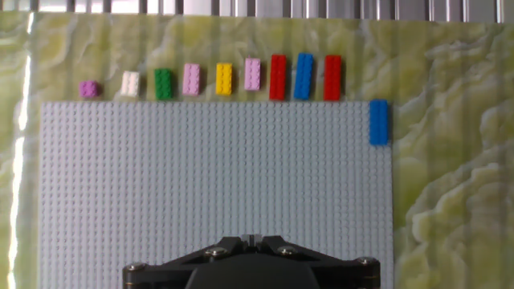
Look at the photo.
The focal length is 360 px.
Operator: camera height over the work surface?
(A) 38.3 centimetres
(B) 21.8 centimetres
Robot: A
